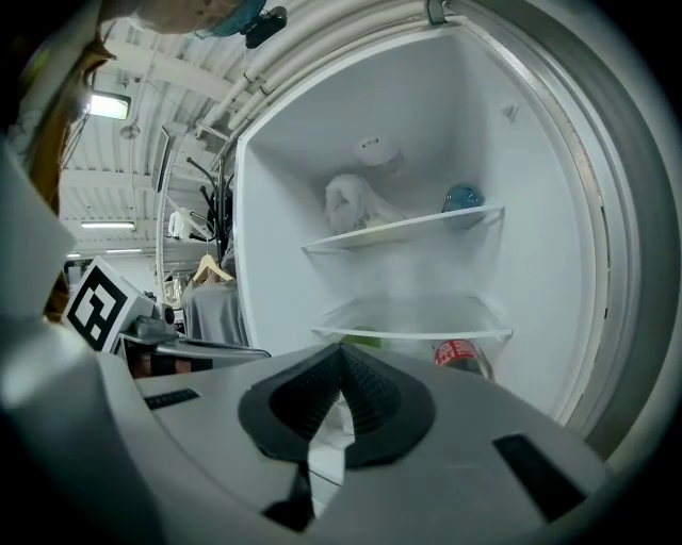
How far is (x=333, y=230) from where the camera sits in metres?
0.482

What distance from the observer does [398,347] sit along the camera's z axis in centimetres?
51.9

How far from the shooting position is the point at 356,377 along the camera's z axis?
0.282ft

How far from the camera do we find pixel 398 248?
530mm

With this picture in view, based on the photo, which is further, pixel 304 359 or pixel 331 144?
pixel 331 144

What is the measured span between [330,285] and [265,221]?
0.251 m

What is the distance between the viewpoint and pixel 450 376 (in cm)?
5.8

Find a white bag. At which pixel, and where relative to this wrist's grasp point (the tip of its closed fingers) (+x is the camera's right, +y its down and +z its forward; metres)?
[352,202], offset (0.037, -0.229, 0.303)

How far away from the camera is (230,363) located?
0.106 metres

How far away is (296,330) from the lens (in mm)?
339

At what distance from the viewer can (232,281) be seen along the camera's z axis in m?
0.520

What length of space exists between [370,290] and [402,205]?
315 millimetres

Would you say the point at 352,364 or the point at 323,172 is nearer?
the point at 352,364

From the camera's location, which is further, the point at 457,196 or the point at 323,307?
the point at 323,307

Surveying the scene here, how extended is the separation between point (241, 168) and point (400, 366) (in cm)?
38.1

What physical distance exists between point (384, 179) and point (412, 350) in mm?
561

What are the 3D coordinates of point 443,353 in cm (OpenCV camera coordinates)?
(22.4, 18.6, 29.3)

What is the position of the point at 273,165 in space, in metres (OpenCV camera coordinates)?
(-0.154, -0.236, 0.316)
